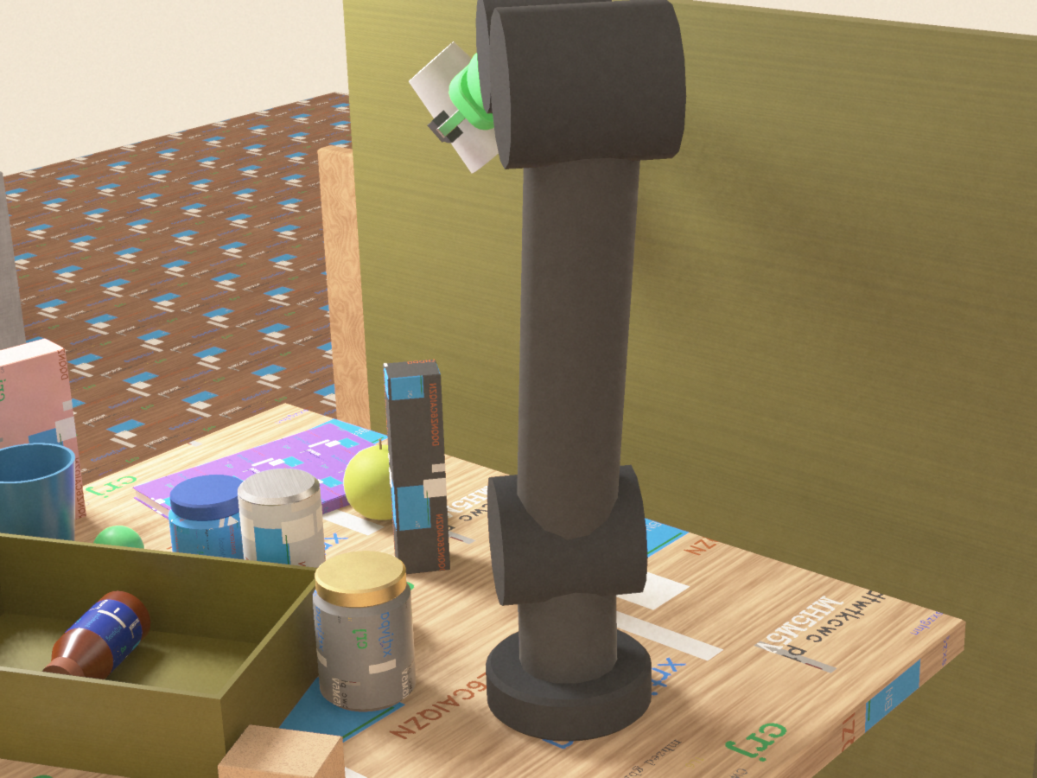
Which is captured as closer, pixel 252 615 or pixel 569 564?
pixel 569 564

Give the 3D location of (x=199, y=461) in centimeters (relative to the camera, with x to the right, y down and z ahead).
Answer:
(-31.9, 7.2, 182.5)

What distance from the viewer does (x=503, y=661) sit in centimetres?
136.7

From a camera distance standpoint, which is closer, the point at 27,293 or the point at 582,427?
the point at 582,427

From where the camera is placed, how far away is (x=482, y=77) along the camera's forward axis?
149.9cm

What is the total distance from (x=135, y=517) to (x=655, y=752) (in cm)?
62.0

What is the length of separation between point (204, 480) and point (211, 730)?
0.327 metres

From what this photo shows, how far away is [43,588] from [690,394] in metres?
0.636

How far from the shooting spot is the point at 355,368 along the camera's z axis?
10.575ft

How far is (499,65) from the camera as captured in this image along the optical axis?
1.082 meters

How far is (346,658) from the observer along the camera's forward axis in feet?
4.433

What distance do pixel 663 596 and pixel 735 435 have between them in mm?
270

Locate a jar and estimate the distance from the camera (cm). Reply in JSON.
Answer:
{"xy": [364, 631], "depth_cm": 134.1}

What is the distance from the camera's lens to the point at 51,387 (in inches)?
65.01

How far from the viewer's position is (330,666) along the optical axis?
4.469ft

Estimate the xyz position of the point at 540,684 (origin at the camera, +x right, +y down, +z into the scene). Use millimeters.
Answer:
(16, 215, 1335)

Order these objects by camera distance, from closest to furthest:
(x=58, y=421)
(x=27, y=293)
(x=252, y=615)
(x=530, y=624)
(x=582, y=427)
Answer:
(x=582, y=427) < (x=530, y=624) < (x=252, y=615) < (x=58, y=421) < (x=27, y=293)

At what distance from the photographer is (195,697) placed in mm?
1257
